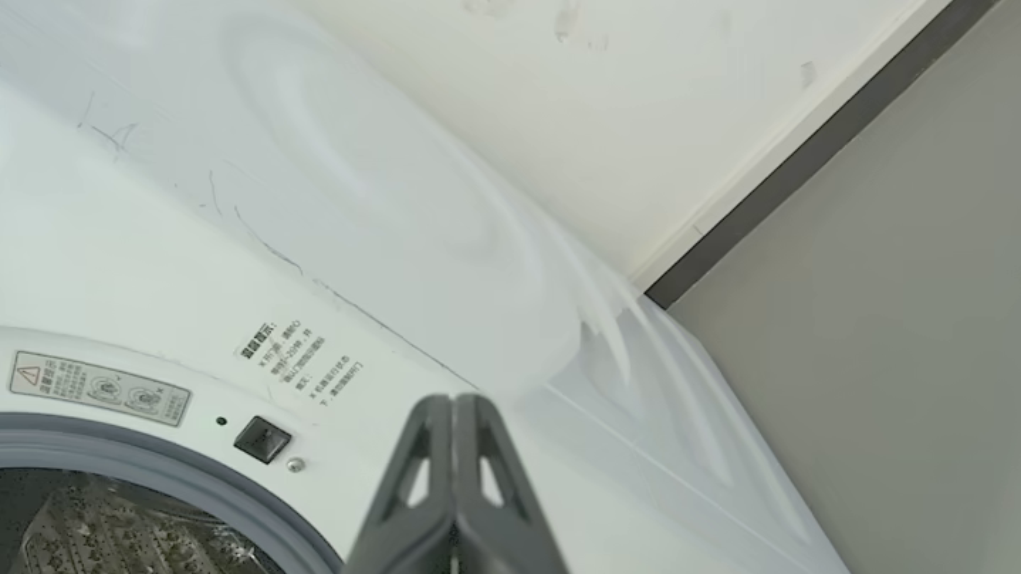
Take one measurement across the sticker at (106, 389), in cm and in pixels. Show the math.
Real size: about 8.2 cm
Edges: (13, 370), (185, 406)
Apparent size = sqrt((185 - 13)^2 + (406 - 370)^2) = 176 px
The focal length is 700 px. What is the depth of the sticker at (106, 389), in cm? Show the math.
Depth = focal length * real size / apparent size = 700 * 8.2 / 176 = 32.6 cm
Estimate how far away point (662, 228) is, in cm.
95.0
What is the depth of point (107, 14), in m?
0.339
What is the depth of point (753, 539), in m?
0.457
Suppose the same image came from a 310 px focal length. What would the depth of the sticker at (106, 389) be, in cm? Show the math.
Depth = focal length * real size / apparent size = 310 * 8.2 / 176 = 14.4 cm
